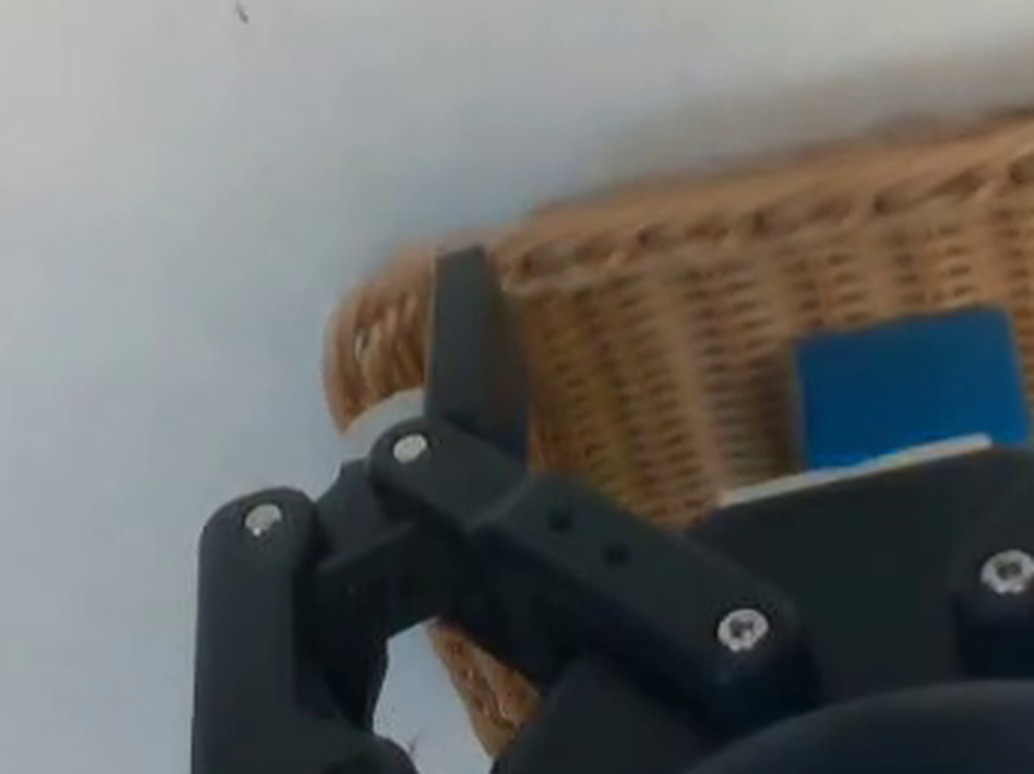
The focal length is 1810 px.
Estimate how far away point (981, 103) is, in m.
0.411
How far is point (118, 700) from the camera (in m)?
0.562
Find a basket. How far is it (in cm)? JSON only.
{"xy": [617, 339], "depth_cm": 44.4}
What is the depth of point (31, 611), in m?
0.537
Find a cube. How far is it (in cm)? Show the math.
Location: (912, 381)
Edge pixels: (797, 401), (1019, 372)
Size in the image = sqrt((1019 - 797)**2 + (401 - 372)**2) = 224 px
Actual size ~ 5.0 cm
Distance = focal length * actual size / size in the image = 1810 * 5.0 / 224 = 40.4 cm
